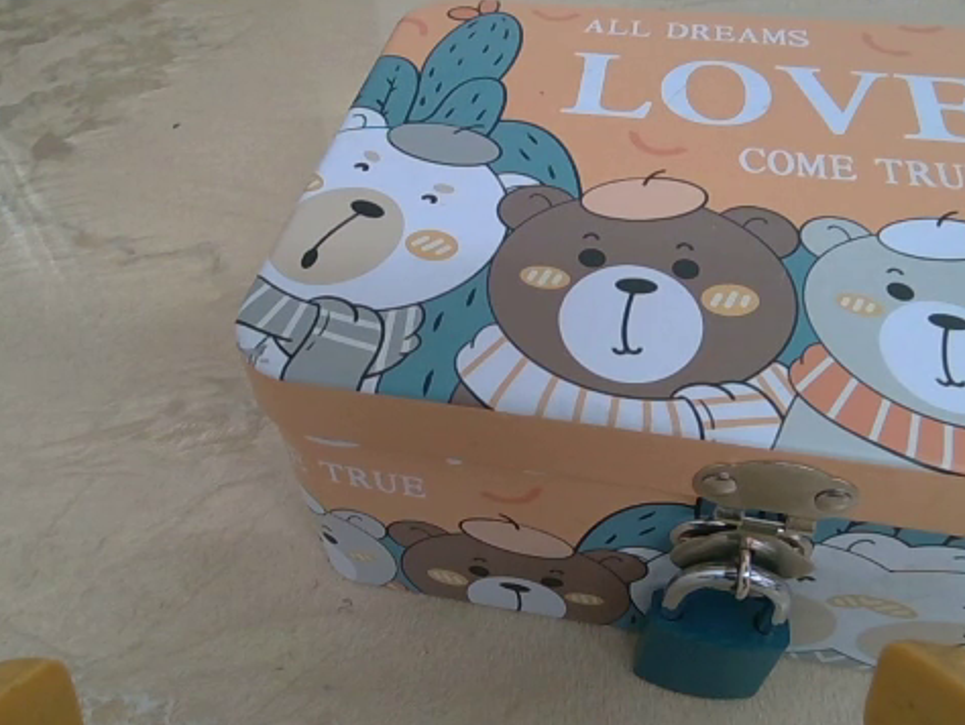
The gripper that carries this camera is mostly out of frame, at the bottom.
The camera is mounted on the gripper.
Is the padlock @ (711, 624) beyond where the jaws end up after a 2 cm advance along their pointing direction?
yes
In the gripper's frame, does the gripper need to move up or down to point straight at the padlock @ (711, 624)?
down
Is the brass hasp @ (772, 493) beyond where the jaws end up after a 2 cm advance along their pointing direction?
yes
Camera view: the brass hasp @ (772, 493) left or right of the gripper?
right
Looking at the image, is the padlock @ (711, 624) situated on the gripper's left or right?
right
